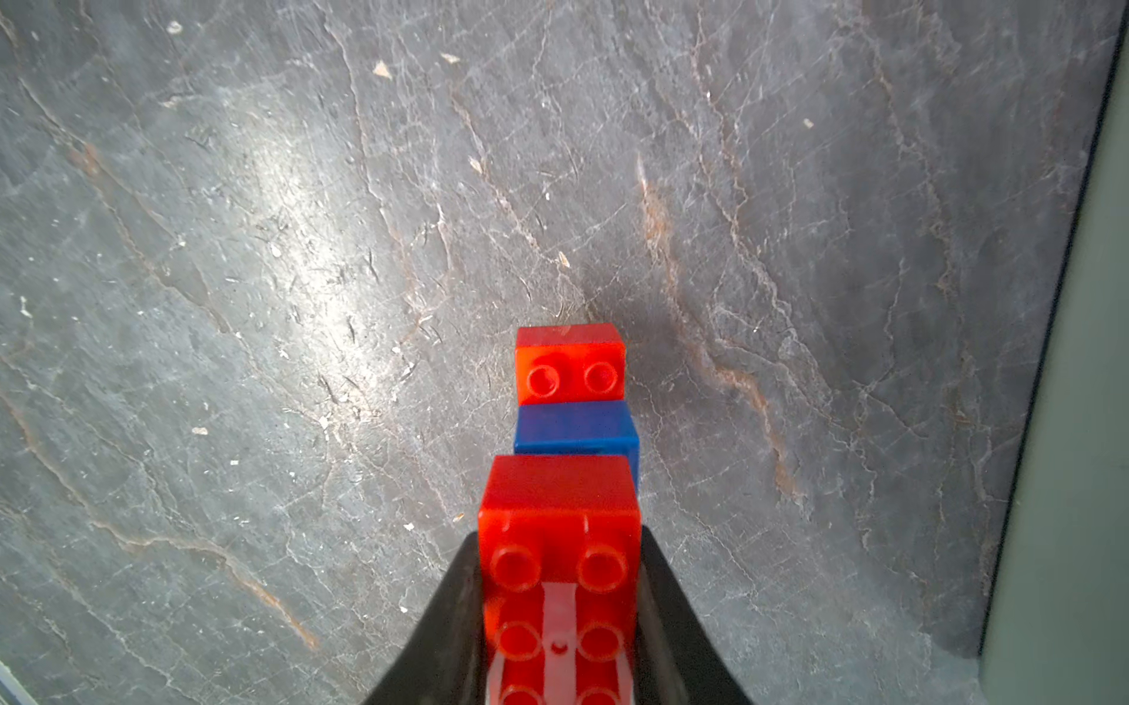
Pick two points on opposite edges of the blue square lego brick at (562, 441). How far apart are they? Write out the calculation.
Physical span ≈ 3.2 cm
Edge pixels: (514, 440), (638, 444)
Span in the image = √((638 − 514)² + (444 − 440)²) = 124 px
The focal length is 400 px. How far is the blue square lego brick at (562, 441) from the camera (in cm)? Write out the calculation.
Distance from the camera = focal length × physical span ÷ span in the image = 400 × 3.2 ÷ 124 = 10.3 cm
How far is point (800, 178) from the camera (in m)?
0.15
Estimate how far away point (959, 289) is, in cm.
17.3
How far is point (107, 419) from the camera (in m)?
0.17
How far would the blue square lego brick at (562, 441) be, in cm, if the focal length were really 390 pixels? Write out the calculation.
Distance from the camera = focal length × physical span ÷ span in the image = 390 × 3.2 ÷ 124 = 10.1 cm
